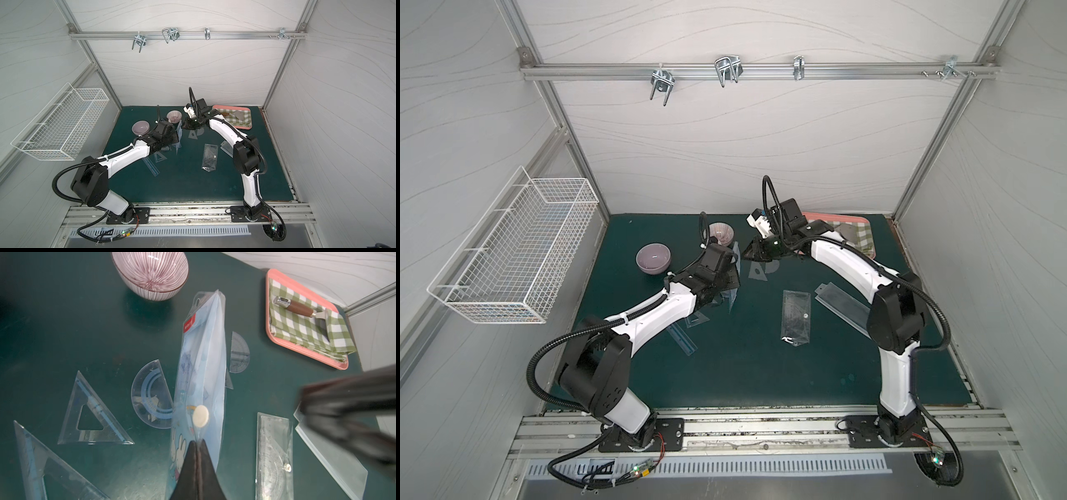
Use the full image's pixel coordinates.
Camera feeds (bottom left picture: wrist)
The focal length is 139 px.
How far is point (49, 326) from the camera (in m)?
0.194
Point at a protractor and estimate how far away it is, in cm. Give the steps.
Position in the image: (150, 398)
Edges: (141, 368), (160, 428)
Apparent span = √((160 − 141)² + (428 − 368)²) = 63 px
True span ≈ 9.3 cm
Distance from the camera = focal length × true span ÷ apparent span = 139 × 9.3 ÷ 63 = 20.5 cm
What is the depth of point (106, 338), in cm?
21.6
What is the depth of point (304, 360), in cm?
36.6
